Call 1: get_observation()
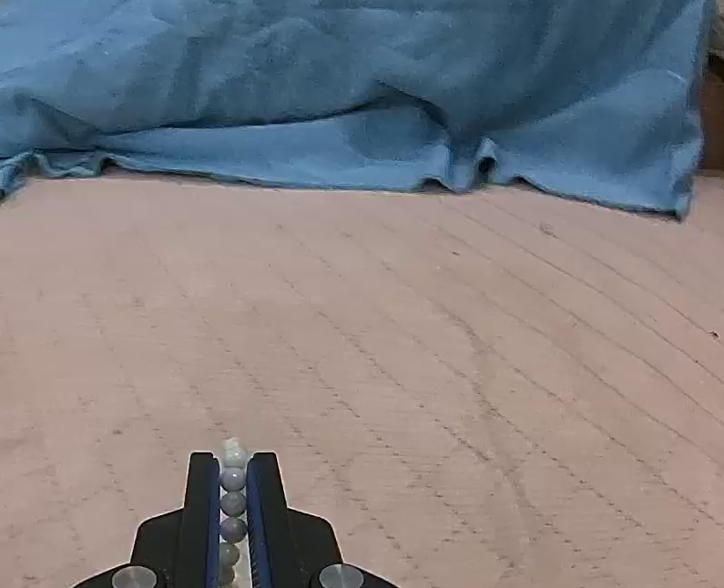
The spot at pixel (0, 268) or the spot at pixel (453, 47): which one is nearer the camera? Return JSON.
{"answer": "spot at pixel (0, 268)"}

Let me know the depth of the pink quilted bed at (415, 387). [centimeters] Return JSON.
{"answer_cm": 32.9}

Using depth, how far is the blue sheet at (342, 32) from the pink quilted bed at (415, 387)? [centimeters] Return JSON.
{"answer_cm": 35.8}

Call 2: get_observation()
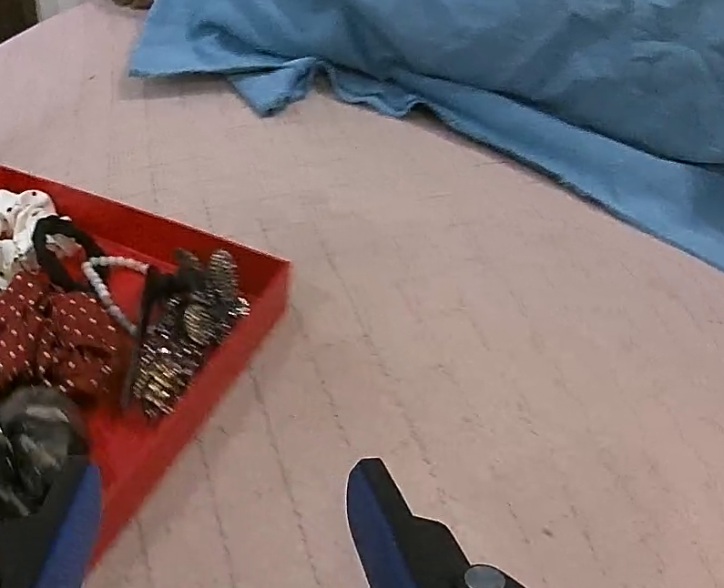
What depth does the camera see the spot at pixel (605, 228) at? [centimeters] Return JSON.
{"answer_cm": 43.4}

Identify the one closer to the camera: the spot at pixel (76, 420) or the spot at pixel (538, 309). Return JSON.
{"answer": "spot at pixel (76, 420)"}

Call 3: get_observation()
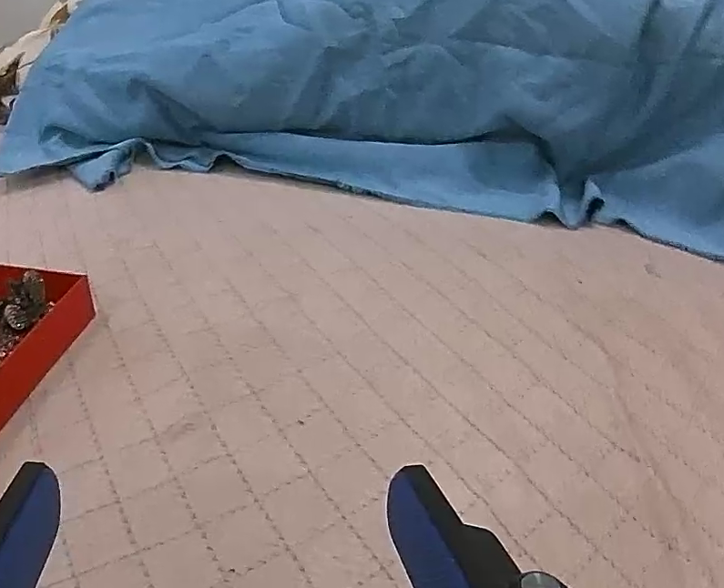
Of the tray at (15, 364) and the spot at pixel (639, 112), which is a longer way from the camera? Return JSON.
{"answer": "spot at pixel (639, 112)"}

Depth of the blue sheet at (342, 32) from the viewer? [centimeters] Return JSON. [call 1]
{"answer_cm": 50.6}

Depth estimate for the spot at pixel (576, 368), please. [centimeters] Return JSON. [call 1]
{"answer_cm": 33.5}

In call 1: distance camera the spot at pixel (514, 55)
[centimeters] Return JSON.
{"answer_cm": 50.7}

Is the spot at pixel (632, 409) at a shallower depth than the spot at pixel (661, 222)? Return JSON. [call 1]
{"answer": true}

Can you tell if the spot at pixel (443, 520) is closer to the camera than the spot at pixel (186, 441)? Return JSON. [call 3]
{"answer": true}

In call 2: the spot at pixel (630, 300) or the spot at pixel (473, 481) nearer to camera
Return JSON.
{"answer": "spot at pixel (473, 481)"}

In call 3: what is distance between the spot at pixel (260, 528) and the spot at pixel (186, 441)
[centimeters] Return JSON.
{"answer_cm": 7.4}

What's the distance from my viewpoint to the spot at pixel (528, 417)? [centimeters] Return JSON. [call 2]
{"answer_cm": 29.0}

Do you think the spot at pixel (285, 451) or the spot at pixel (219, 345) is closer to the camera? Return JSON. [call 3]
{"answer": "spot at pixel (285, 451)"}

